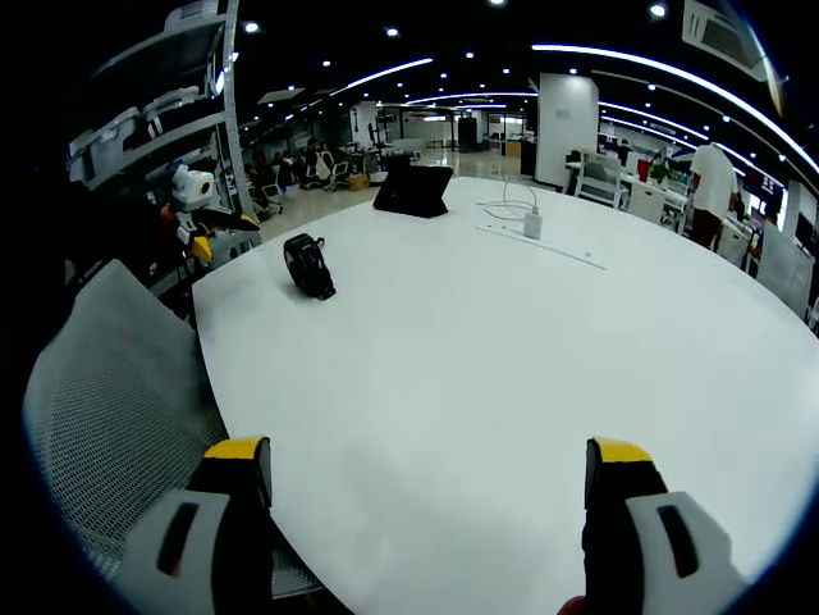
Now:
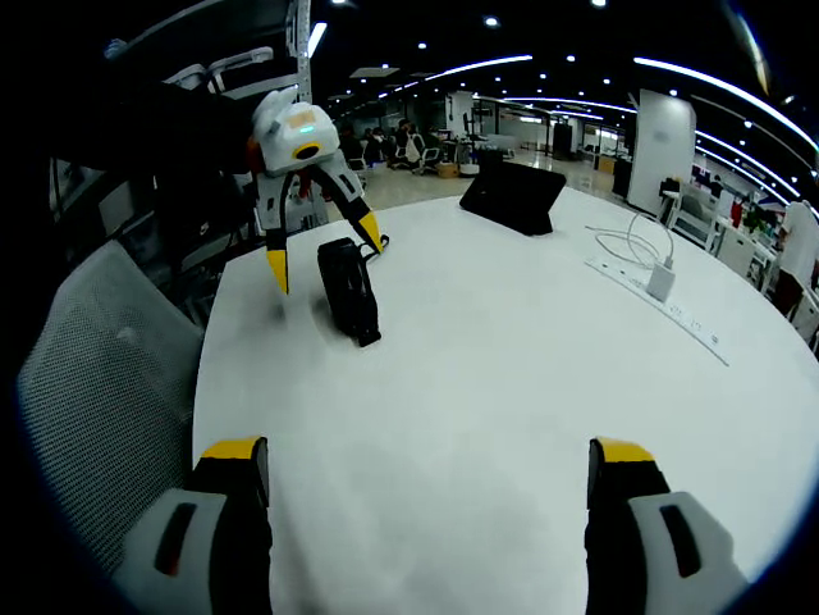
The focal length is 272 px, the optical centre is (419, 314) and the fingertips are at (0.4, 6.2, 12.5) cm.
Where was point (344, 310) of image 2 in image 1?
[308, 282]
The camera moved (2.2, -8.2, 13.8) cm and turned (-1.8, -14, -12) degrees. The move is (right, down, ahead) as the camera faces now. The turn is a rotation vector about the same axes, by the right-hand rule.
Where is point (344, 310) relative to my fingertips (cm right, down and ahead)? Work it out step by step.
Match in image 1: (308, 282)
Lens distortion: too large to triangulate
Estimated depth ≈ 26.5 cm
Right of the camera ≈ -7.5 cm
Down from the camera ≈ -0.4 cm
From the fingertips = (right, down, depth) - fingertips = (-7.5, -0.4, 26.5) - (0.4, 6.2, 12.5) = (-7.9, -6.6, 14.0) cm
Would closing now pinch that exact spot? no
